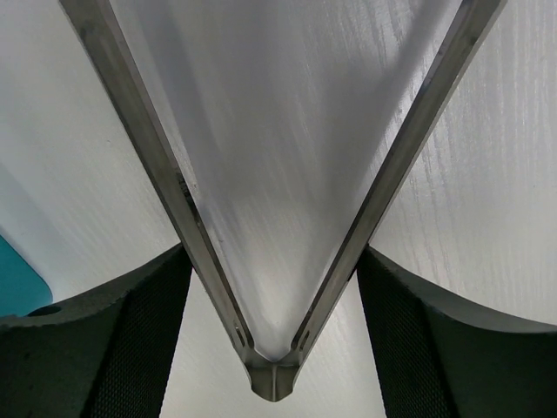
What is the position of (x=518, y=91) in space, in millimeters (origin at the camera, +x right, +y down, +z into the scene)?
(83, -41, 117)

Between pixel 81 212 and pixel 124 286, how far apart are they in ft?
0.26

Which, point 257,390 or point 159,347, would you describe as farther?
point 257,390

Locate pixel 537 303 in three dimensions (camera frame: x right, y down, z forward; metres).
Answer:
(0.129, 0.048, 0.169)

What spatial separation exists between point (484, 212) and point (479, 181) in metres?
0.02

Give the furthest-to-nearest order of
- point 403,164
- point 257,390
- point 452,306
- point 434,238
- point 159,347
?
point 257,390 → point 434,238 → point 403,164 → point 159,347 → point 452,306

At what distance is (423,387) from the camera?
0.266 ft

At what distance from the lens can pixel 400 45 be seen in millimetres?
111

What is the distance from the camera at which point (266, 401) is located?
23.0cm

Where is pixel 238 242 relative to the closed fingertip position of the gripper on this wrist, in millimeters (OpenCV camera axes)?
(-16, -2, 9)

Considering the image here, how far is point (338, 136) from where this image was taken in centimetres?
12.9

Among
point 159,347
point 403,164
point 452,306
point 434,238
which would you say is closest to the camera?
point 452,306

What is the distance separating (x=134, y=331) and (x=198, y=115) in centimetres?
7.8

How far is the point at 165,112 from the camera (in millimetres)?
127

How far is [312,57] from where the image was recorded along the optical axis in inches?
4.52

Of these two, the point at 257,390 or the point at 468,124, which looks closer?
the point at 468,124

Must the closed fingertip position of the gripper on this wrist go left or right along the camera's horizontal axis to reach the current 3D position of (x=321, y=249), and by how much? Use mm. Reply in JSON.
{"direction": "right", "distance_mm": 22}

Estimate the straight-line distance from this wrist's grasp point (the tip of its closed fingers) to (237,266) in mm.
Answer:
27

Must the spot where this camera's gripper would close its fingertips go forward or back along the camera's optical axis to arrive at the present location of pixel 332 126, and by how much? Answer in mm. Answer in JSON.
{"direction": "back", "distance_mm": 22}

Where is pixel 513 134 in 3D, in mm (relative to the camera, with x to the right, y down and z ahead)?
(87, -27, 125)

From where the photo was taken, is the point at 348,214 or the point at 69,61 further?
the point at 348,214

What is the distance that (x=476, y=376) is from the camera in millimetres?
61

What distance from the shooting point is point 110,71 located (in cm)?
11.9

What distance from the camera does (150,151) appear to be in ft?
0.44

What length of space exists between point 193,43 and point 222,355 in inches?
6.73

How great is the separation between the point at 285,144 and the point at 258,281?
0.07 m

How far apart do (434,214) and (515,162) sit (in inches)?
1.40
